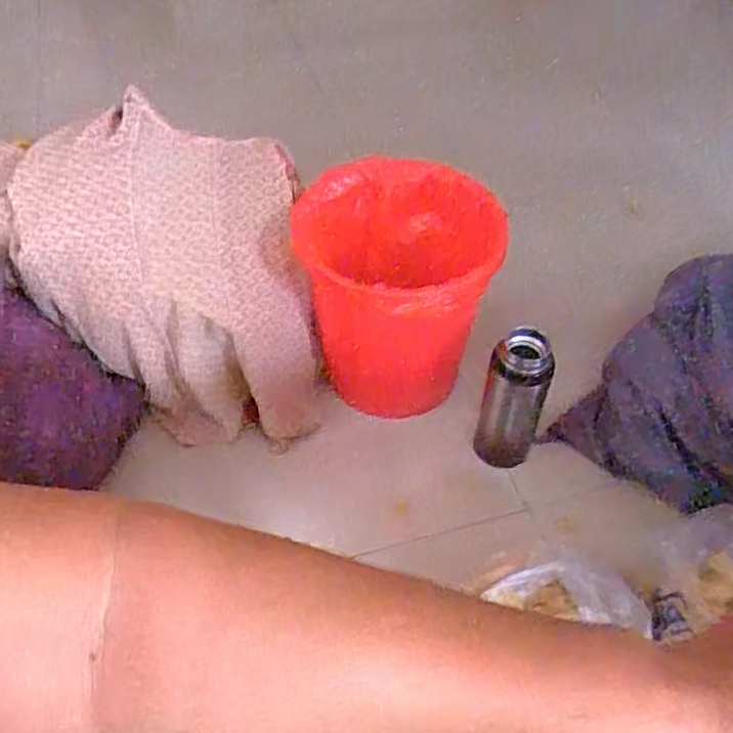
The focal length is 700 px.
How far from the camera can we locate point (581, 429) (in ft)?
3.081

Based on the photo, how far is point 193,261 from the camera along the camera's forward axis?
2.771ft

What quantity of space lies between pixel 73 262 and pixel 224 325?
189mm

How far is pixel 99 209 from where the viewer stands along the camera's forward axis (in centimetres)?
82.6

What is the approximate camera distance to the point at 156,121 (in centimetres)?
90.3

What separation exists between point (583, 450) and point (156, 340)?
57.5 centimetres

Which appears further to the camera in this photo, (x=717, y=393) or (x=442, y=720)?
(x=717, y=393)

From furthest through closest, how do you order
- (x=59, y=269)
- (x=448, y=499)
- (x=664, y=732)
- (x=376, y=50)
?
(x=376, y=50) > (x=448, y=499) > (x=59, y=269) > (x=664, y=732)

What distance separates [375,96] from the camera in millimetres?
1312

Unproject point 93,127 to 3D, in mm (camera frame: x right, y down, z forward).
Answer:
(-348, -305, 891)

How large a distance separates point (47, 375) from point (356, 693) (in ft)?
2.566

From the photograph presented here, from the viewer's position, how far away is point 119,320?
857mm

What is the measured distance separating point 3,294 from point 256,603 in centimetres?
73.4

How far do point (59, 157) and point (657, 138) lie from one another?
82.1 centimetres

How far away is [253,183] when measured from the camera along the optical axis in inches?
35.42

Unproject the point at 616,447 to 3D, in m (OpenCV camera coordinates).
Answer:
(0.327, 0.106, 0.912)

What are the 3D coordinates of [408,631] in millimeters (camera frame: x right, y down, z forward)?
(15, 94, 249)

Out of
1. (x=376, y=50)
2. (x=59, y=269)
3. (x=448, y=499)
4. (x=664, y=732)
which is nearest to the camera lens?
(x=664, y=732)

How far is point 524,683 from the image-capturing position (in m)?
0.242

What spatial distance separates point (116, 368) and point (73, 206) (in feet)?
0.685

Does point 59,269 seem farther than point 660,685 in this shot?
Yes

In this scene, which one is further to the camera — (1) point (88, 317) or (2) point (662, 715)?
(1) point (88, 317)

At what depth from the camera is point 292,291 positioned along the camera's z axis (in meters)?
0.853
